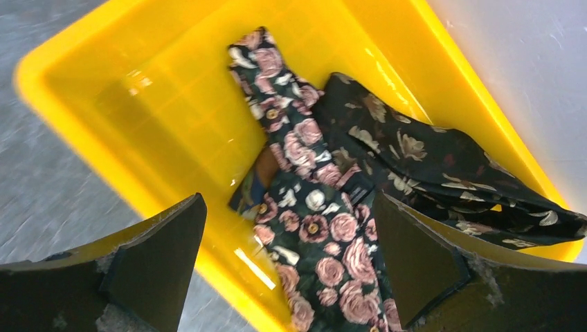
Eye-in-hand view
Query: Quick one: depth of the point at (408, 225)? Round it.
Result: about 11 centimetres
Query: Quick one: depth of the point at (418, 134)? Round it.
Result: about 26 centimetres
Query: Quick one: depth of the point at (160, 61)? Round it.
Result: about 23 centimetres
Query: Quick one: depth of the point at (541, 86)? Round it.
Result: about 21 centimetres
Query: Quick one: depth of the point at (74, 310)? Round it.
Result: about 6 centimetres
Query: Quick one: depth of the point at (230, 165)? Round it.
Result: about 25 centimetres
